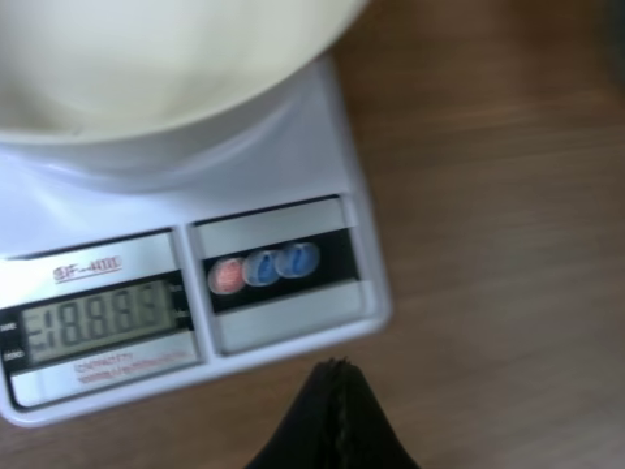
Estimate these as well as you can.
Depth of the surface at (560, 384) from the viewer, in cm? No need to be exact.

21 cm.

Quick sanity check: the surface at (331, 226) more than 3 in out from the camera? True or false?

True.

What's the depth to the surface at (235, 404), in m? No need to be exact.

0.18 m.

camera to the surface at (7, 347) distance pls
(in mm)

157 mm.

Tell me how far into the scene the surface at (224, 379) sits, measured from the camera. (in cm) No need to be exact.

18 cm.

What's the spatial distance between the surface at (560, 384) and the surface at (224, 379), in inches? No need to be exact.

7 in.

